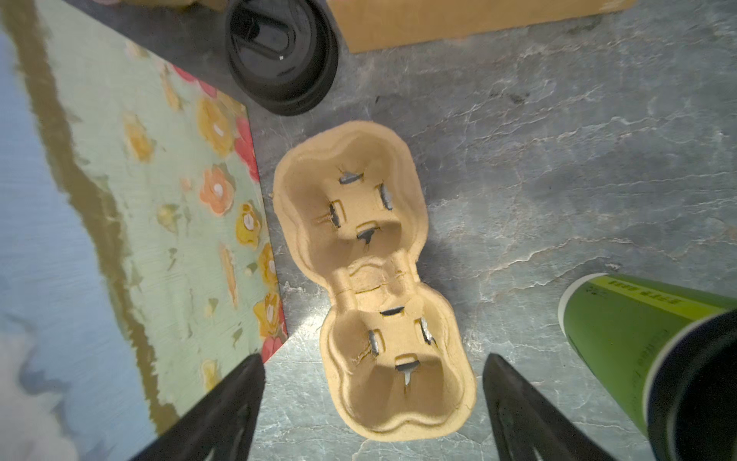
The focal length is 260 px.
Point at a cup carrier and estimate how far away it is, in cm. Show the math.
Location: (370, 279)
Edges: (327, 130), (418, 439)
Span in the image = √((418 − 327)² + (439 − 130)²) = 322 px
True span ≈ 21.3 cm
Depth = focal length × true span / span in the image = 260 × 21.3 / 322 = 17.2 cm
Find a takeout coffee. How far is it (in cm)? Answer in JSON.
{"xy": [622, 331], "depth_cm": 13.7}
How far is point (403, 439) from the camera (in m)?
0.185
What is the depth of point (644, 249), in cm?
19.1
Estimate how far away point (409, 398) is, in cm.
19.8
